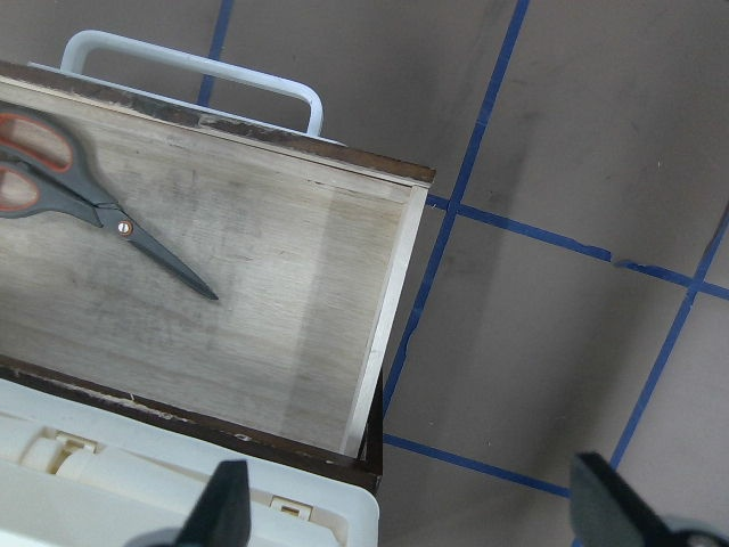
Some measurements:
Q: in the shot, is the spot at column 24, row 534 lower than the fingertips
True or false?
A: true
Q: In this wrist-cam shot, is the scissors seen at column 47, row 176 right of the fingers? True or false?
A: false
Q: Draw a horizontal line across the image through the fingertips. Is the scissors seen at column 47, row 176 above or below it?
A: above
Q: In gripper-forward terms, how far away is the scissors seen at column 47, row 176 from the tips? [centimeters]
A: approximately 21.3 centimeters
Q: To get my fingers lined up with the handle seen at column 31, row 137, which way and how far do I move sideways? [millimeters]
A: left by 247 millimeters
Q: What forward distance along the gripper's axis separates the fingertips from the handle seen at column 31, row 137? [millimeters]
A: approximately 218 millimeters
